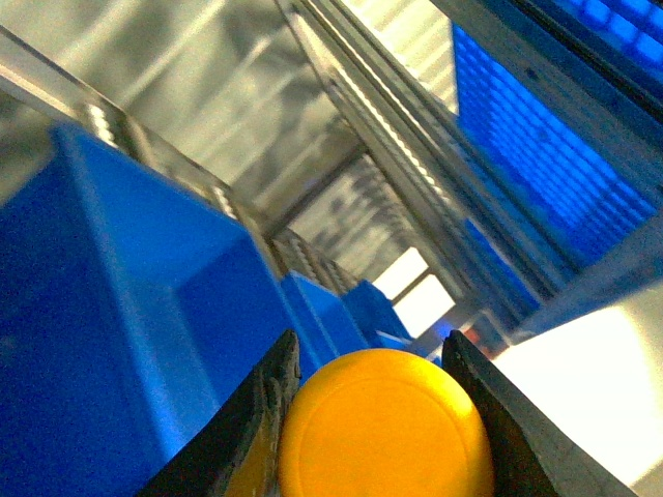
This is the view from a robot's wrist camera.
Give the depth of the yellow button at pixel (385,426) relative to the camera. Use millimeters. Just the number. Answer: 73
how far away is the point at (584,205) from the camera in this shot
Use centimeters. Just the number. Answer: 46.4
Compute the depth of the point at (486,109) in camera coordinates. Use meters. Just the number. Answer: 0.558
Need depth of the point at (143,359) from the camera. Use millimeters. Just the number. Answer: 285
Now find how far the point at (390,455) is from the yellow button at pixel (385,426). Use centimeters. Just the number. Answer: 0.5
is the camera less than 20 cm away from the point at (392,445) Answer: Yep
